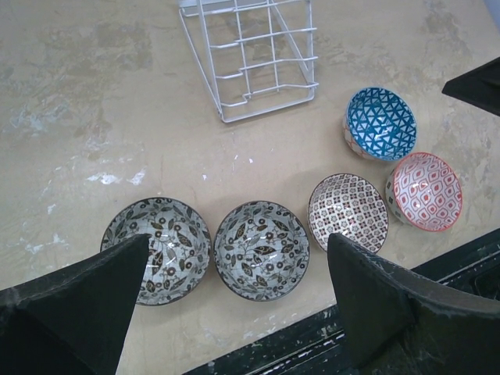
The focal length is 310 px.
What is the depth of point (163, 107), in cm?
42.9
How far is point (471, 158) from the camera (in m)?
0.538
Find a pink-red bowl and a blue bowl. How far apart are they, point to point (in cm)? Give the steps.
Pink-red bowl: at (423, 187), depth ≈ 44.9 cm
Blue bowl: at (380, 124), depth ≈ 48.8 cm
Difference in the image plane ≈ 11.2 cm
Depth difference = 48.8 − 44.9 = 3.9 cm
Distance = √(difference in the image plane² + depth difference²) = √(11.2² + 3.9²) = 11.9 cm
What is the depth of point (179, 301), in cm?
37.6
